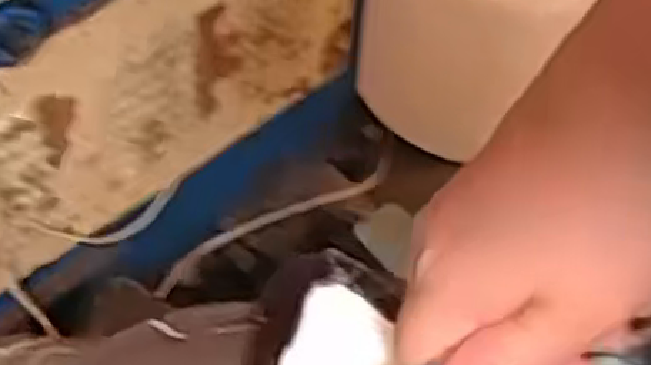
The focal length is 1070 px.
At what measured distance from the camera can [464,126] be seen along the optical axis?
142.7 centimetres

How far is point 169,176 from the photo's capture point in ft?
3.810

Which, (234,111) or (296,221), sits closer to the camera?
(234,111)

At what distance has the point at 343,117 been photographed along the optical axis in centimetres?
146.0

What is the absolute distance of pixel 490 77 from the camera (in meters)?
1.362

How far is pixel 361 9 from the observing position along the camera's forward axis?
51.33 inches

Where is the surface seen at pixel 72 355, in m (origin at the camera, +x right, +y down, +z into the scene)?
(-0.114, 0.078, 0.480)

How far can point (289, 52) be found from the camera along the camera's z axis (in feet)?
3.852

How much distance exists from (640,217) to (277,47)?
0.873 metres

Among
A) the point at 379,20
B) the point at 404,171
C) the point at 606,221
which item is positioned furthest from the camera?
the point at 404,171

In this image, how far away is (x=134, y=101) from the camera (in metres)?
1.032

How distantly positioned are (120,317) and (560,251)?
0.955 metres

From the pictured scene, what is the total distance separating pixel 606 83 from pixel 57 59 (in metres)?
0.681

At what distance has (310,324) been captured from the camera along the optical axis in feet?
1.373

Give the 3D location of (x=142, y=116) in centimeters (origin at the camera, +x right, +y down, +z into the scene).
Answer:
(-18.2, -6.6, 105.4)

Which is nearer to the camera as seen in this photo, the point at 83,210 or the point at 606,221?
the point at 606,221

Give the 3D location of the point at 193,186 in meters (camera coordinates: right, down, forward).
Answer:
(-0.172, 0.004, 1.386)

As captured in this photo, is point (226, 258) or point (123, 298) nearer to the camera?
point (123, 298)

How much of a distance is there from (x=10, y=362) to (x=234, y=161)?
94.0 centimetres

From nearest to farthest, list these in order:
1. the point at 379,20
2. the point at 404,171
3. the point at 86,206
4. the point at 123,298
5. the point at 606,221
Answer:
the point at 606,221 → the point at 86,206 → the point at 123,298 → the point at 379,20 → the point at 404,171

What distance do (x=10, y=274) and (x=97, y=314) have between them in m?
0.156

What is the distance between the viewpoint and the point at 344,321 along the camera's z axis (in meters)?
0.421

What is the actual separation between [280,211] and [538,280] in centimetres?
108.4
